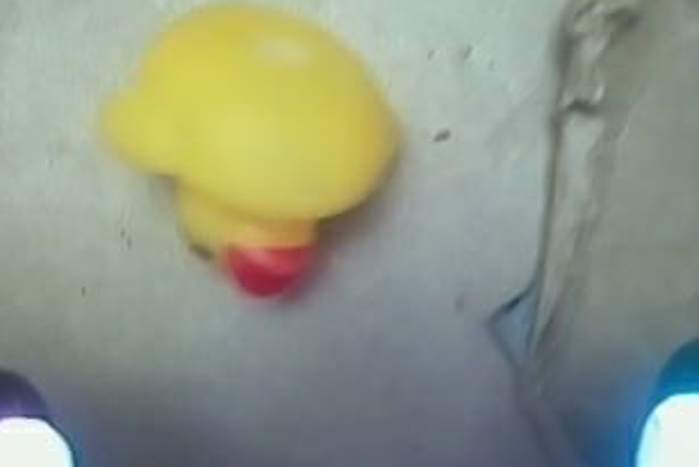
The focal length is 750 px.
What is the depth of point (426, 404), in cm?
9.9
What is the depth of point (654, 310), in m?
0.10
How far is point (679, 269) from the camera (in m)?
0.10
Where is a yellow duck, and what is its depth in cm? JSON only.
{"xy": [272, 128], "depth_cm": 8.8}
